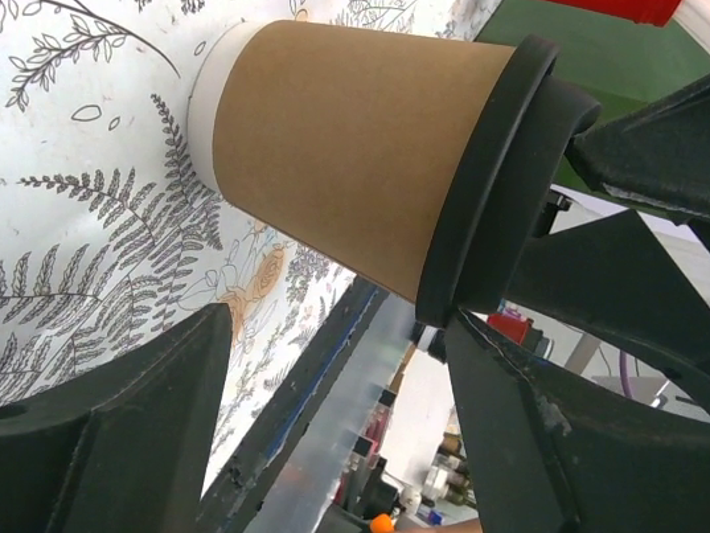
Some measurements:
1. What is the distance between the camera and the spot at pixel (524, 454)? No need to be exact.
86 millimeters
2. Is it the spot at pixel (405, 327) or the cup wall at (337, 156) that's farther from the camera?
The spot at pixel (405, 327)
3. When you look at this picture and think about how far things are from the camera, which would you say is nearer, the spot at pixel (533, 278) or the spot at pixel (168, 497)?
The spot at pixel (168, 497)
